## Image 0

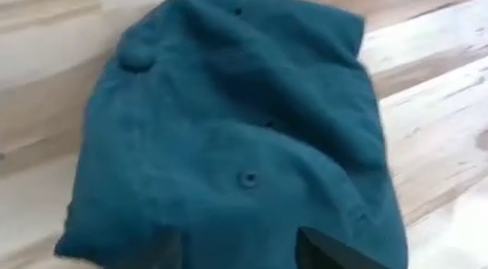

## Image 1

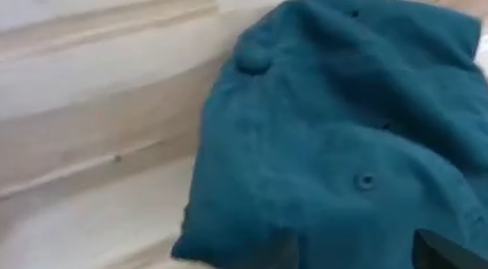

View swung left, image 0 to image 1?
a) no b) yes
b)
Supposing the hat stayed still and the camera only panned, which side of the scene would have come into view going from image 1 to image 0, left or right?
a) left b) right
b)
